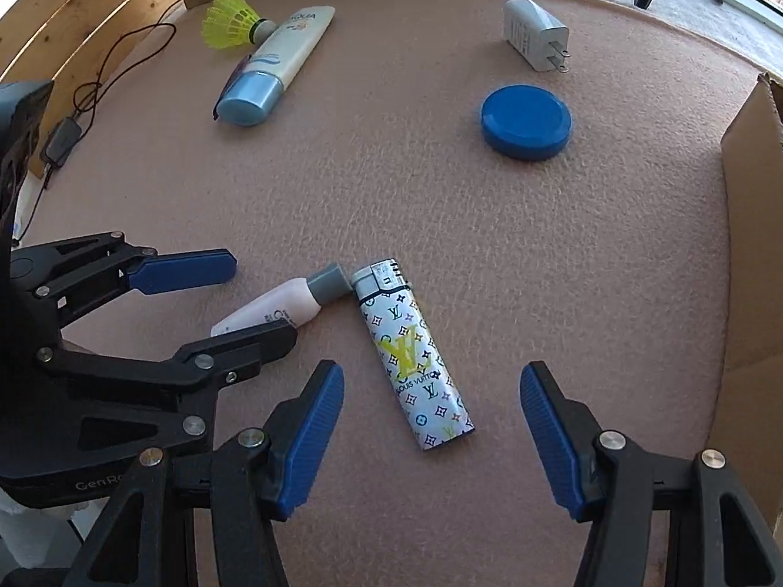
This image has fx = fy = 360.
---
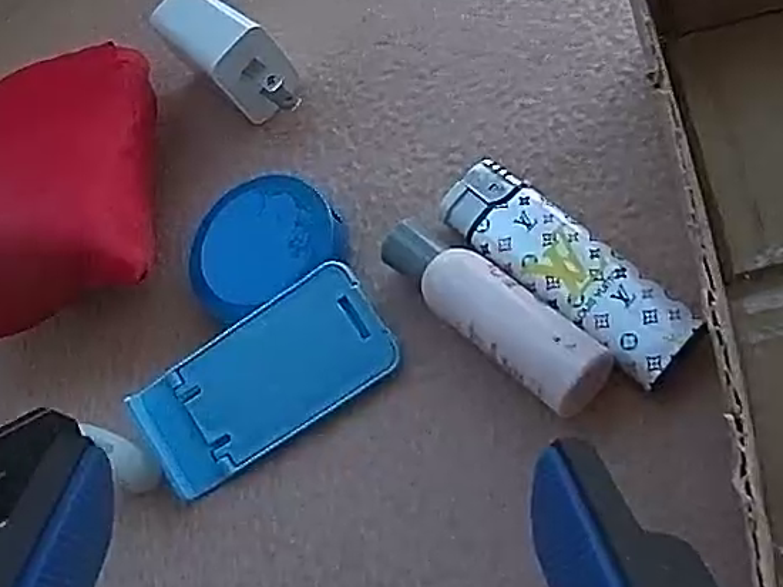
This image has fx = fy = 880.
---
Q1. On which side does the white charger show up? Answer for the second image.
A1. Left.

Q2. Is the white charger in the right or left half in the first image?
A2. Right.

